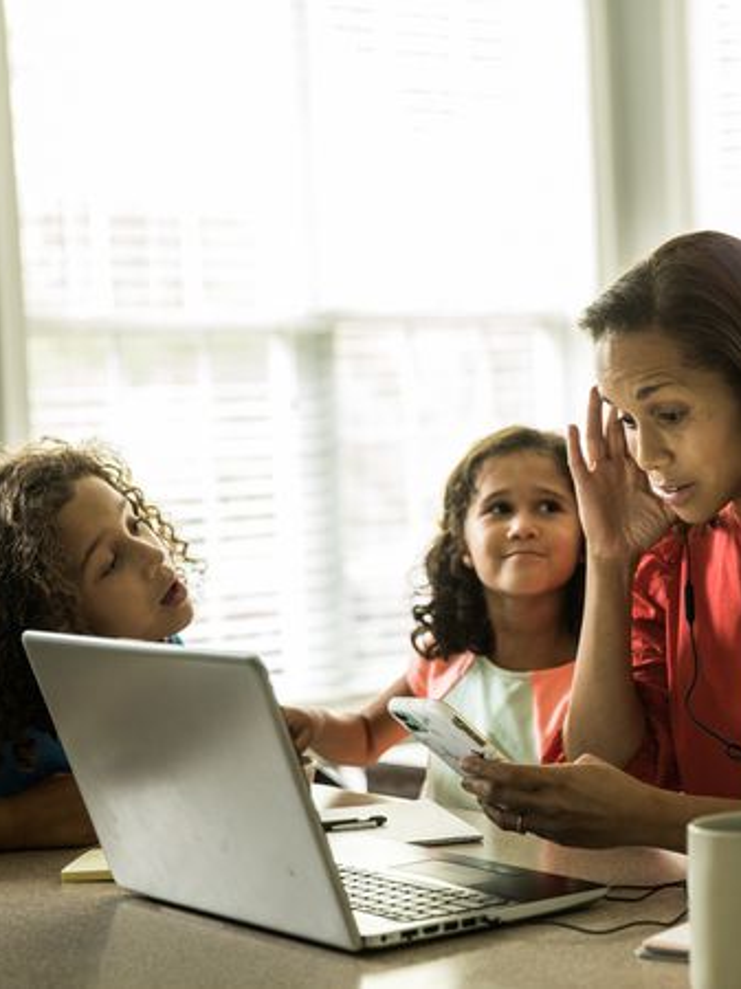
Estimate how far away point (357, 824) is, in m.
2.023
